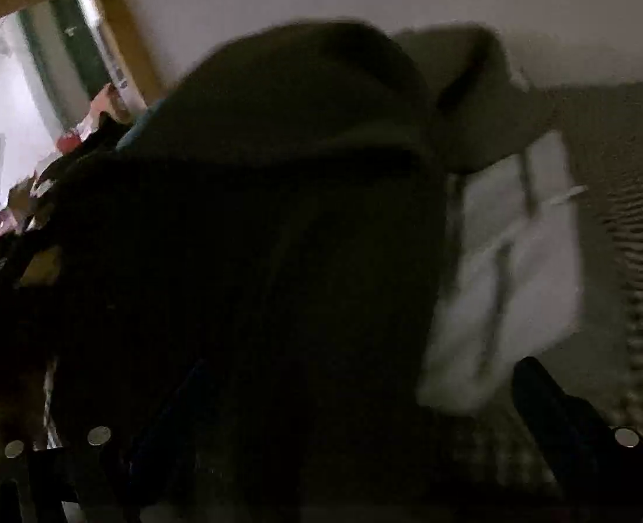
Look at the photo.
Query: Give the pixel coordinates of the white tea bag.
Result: not found
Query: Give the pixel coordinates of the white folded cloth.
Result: (510, 269)
